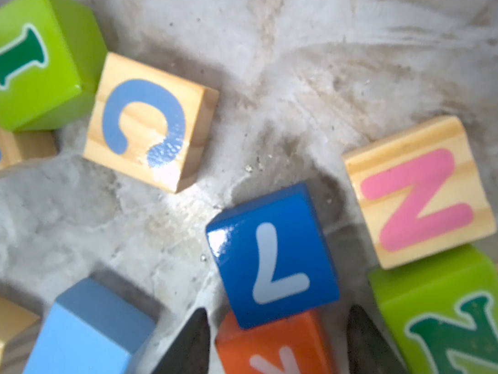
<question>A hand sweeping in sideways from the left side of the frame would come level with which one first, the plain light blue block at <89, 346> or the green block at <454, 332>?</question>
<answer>the plain light blue block</answer>
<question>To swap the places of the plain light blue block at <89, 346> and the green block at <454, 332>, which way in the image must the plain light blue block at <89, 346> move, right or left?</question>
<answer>right</answer>
